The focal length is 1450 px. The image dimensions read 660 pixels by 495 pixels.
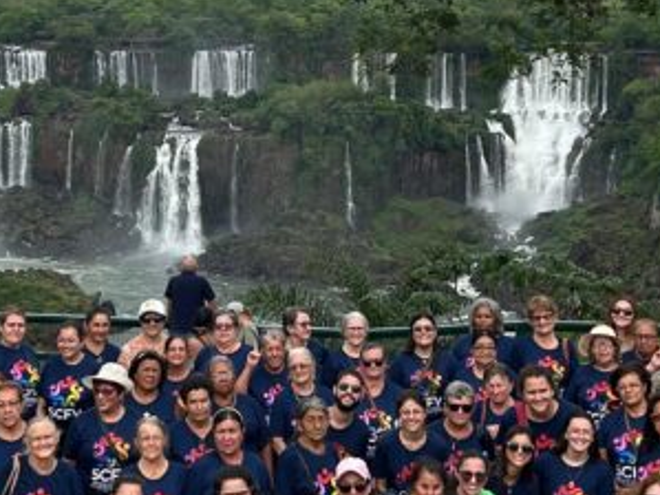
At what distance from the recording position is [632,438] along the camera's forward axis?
744 cm

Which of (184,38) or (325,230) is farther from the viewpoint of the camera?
(184,38)

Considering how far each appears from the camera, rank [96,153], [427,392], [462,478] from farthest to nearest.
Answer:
[96,153]
[427,392]
[462,478]

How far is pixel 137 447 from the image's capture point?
669cm

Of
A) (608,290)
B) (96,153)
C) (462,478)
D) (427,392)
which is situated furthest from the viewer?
(96,153)

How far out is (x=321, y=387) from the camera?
27.6ft

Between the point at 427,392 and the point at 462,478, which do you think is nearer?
the point at 462,478

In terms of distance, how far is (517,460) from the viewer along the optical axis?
6.86 m

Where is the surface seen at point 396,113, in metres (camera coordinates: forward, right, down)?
(65.73, 2.99, -6.09)

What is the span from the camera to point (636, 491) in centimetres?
678

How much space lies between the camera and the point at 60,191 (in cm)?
6766

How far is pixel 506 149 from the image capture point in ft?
223

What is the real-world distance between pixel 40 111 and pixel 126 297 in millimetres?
15209

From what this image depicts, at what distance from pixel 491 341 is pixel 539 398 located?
3.73 feet

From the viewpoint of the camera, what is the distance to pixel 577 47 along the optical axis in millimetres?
15859

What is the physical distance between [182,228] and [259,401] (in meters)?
59.4

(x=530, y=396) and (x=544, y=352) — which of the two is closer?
(x=530, y=396)

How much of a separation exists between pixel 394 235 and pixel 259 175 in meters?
6.95

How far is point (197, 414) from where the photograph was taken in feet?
22.8

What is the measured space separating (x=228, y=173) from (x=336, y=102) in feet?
19.6

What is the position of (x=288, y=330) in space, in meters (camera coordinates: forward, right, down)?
(8.65, -0.25, 0.49)

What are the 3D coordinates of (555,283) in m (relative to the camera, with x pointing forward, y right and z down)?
(20.74, 3.17, 0.50)

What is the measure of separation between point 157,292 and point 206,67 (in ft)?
70.6
